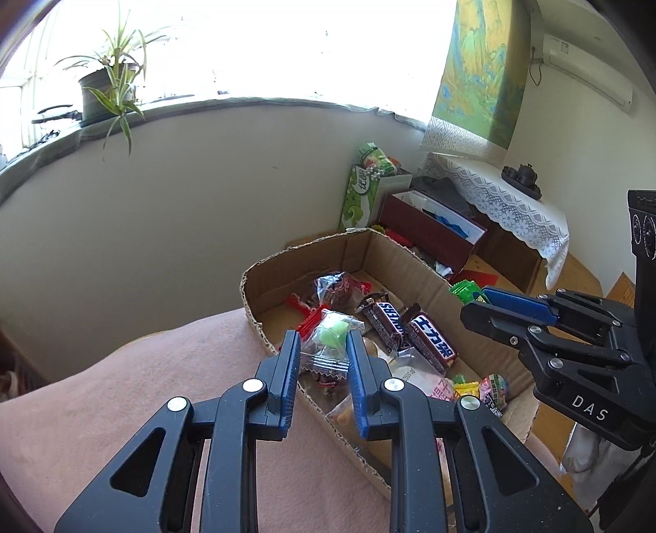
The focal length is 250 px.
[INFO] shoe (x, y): not visible
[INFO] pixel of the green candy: (331, 341)
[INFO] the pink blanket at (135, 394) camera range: 0.158 m
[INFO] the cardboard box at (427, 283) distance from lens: 0.251 m
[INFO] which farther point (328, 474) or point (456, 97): point (456, 97)
